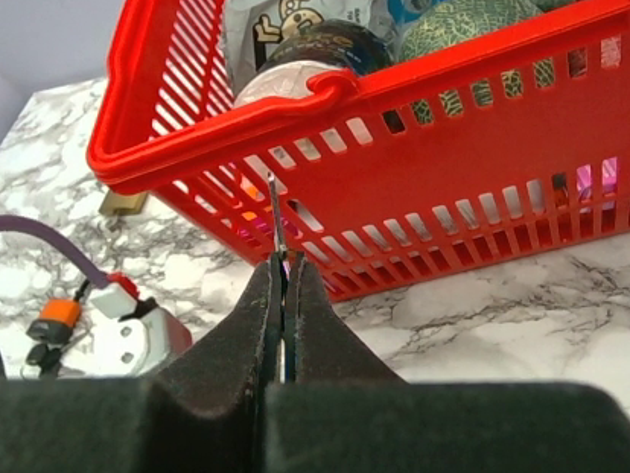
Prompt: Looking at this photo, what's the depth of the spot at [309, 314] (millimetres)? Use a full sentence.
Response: From where the picture was taken, the spot at [309, 314] is about 108 millimetres away.

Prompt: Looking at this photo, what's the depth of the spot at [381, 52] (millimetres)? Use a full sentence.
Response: From where the picture was taken, the spot at [381, 52] is about 417 millimetres away.

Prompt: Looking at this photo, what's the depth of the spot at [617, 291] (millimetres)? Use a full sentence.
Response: From where the picture was taken, the spot at [617, 291] is about 417 millimetres away.

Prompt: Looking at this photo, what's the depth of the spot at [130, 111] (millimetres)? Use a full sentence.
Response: From where the picture was taken, the spot at [130, 111] is about 362 millimetres away.

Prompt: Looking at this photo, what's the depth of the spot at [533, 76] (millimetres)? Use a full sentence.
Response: From where the picture was taken, the spot at [533, 76] is about 288 millimetres away.

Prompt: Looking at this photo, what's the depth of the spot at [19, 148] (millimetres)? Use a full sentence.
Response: From where the picture was taken, the spot at [19, 148] is about 886 millimetres away.

